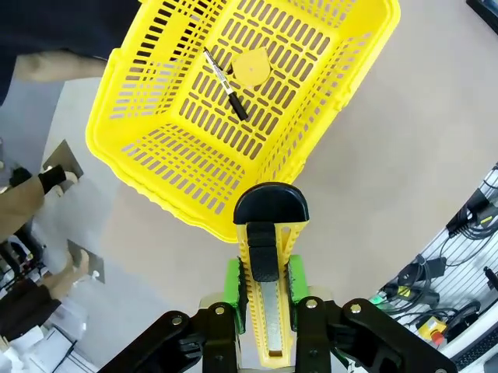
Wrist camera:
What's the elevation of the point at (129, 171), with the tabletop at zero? 0.185 m
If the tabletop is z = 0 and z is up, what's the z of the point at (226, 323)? 0.412 m
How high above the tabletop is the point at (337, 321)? 0.405 m
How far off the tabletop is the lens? 0.480 m
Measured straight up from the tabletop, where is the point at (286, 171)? 0.189 m
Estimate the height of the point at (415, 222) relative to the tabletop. 0.000 m
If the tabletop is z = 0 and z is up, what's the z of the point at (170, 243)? 0.000 m
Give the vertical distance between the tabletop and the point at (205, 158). 0.066 m
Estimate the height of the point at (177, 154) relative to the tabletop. 0.098 m
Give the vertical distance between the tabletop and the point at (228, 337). 0.419 m
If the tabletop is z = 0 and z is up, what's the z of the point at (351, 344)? 0.410 m
